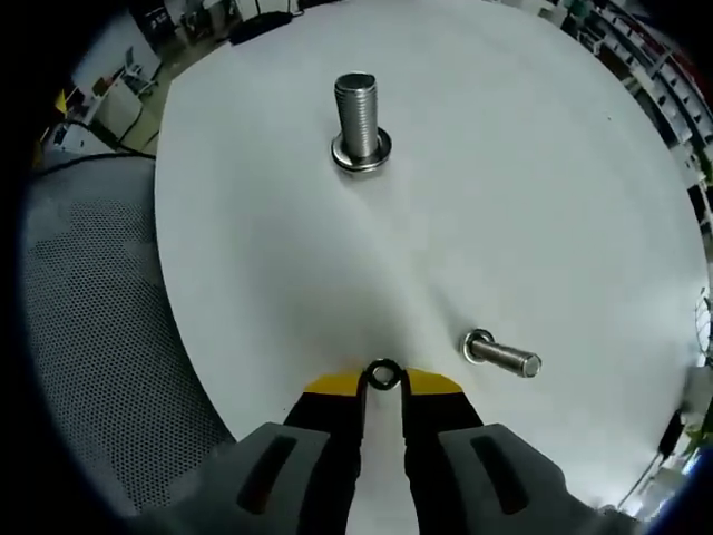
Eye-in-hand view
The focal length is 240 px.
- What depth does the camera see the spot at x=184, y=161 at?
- roughly 15.3 centimeters
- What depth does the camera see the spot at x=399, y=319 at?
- roughly 12.8 centimeters
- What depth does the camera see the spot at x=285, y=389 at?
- roughly 12.0 centimeters
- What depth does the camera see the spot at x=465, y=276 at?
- roughly 13.2 centimeters
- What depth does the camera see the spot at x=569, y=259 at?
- roughly 13.3 centimeters
